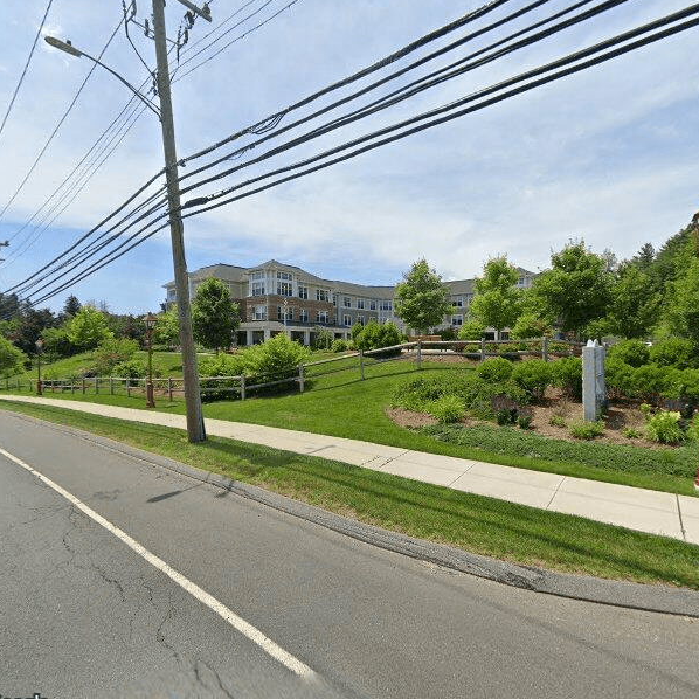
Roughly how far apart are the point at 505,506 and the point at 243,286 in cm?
5366

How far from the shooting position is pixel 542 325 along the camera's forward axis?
26.5m

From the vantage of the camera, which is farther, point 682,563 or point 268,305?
point 268,305

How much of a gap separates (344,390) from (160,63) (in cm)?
1032

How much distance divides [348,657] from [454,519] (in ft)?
8.24

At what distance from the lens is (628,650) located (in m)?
2.99

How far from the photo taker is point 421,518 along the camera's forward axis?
5.22m

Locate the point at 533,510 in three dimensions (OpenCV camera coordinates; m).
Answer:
(2.37, 2.07, 5.39)

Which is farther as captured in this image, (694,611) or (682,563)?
(682,563)

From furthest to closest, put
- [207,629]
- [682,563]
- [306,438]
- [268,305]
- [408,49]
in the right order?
[268,305] → [306,438] → [408,49] → [682,563] → [207,629]

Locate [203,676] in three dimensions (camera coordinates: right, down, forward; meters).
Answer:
(-0.98, 2.21, 2.86)

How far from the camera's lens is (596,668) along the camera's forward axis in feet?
9.25

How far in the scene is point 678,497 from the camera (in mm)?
5668

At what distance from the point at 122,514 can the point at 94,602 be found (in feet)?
7.64

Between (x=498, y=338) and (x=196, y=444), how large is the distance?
1376 inches

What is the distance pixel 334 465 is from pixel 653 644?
514cm

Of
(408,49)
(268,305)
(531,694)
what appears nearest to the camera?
(531,694)

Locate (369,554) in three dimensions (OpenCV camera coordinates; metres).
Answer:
(0.22, 2.22, 4.54)

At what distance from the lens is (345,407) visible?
1252 centimetres

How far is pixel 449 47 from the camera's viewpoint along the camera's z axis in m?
5.05

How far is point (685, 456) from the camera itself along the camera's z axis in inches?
276

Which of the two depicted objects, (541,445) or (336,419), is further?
(336,419)

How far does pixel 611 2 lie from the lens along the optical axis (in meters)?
4.11
